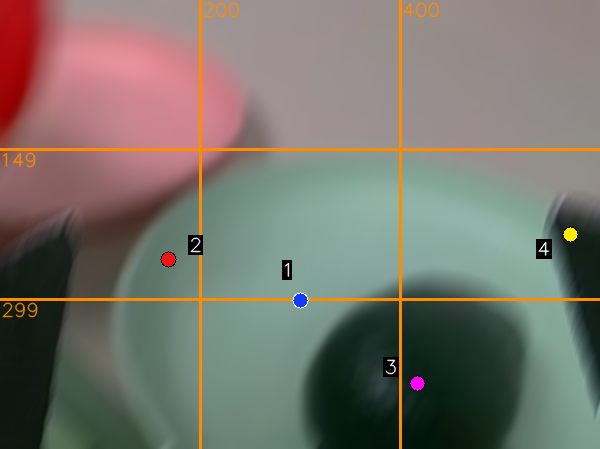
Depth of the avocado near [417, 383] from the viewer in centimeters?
19.1 centimeters
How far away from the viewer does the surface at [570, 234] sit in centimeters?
9.9 centimeters
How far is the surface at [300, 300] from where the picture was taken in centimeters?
25.9 centimeters
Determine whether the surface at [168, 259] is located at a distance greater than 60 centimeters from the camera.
No
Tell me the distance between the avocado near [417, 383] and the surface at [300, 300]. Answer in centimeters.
7.6 centimeters
